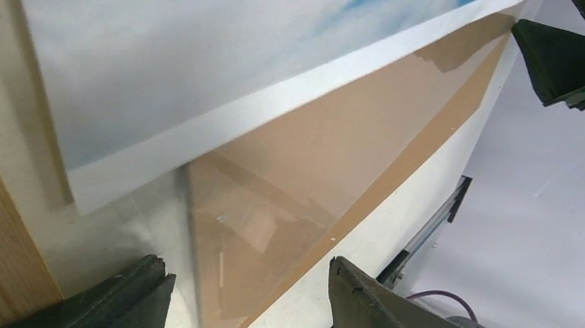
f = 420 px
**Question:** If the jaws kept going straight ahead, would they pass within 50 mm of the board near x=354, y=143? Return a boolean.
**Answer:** False

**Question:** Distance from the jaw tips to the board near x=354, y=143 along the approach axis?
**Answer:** 10.0 cm ahead.

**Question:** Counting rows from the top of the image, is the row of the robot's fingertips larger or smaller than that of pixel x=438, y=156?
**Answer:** The row number is larger for the robot's fingertips.

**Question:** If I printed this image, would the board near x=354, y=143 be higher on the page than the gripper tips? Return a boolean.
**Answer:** True.

